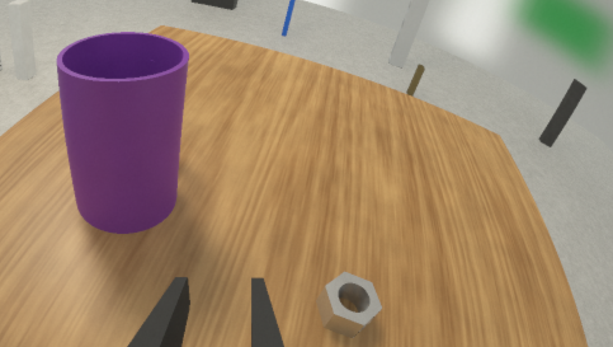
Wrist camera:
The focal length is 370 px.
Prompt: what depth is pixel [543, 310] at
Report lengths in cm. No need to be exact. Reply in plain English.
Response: In this image, the depth of pixel [543, 310] is roughly 27cm.

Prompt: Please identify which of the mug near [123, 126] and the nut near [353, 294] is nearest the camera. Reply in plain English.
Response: In the comparison between the mug near [123, 126] and the nut near [353, 294], the closer to the camera is the mug.

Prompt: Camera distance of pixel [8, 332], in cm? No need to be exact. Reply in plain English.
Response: Pixel [8, 332] lies at roughly 13cm from the camera.

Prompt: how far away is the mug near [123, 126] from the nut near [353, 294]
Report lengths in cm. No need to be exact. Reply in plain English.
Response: The distance of the nut near [353, 294] from the mug near [123, 126] is about 16cm.

